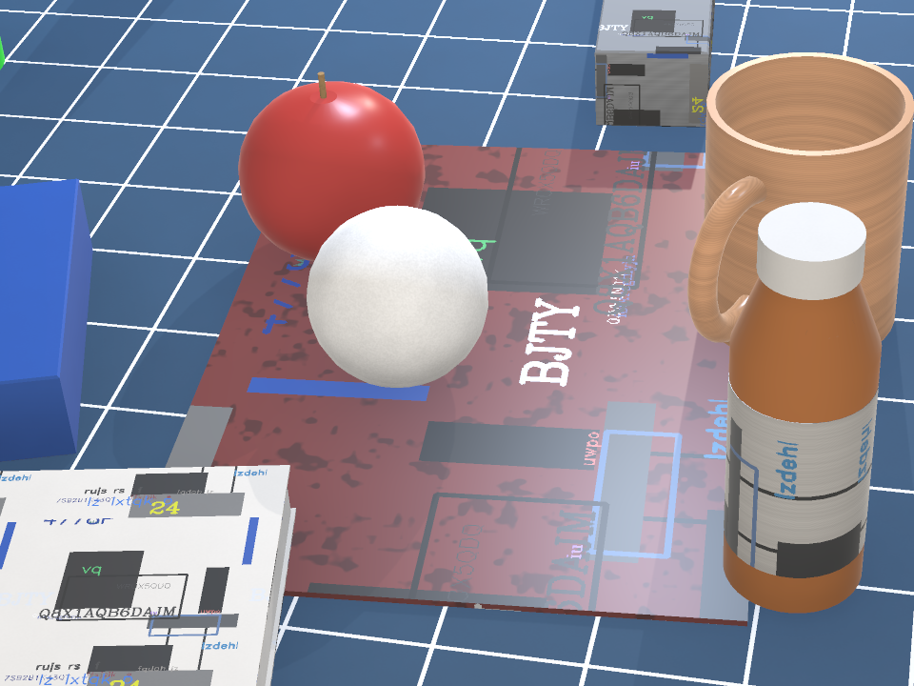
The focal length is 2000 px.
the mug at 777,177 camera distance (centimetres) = 67.5
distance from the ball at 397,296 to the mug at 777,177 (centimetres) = 13.5
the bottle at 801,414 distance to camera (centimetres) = 57.2
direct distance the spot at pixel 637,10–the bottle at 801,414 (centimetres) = 34.0
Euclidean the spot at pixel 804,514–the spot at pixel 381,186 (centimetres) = 23.2
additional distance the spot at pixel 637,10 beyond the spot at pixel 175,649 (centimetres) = 27.6
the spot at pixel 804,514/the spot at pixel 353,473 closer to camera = spot at pixel 804,514
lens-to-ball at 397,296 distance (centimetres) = 67.9
